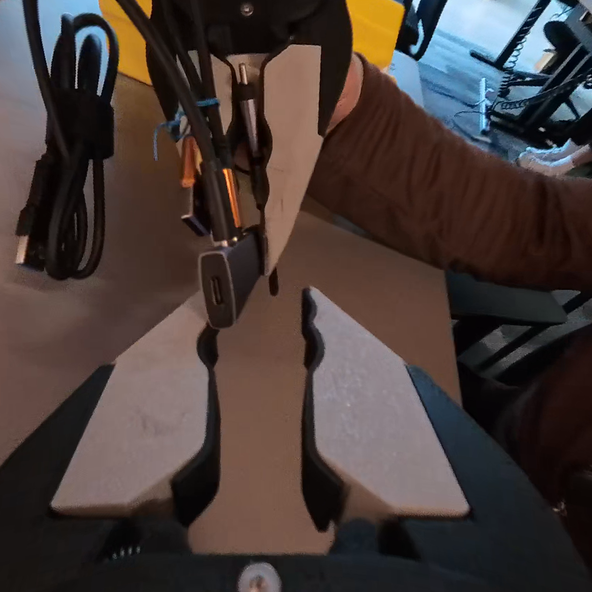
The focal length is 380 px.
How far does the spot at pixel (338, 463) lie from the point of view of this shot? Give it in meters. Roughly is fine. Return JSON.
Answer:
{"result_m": 0.07}
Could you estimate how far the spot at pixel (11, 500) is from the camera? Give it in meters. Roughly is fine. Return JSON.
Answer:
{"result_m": 0.06}
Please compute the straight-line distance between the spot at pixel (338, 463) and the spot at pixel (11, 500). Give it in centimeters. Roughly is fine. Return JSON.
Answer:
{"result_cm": 6}
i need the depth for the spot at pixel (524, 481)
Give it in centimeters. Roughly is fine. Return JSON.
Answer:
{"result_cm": 7}
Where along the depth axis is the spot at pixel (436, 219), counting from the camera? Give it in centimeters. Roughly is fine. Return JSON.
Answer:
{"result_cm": 36}
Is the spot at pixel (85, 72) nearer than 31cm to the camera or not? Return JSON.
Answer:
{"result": true}
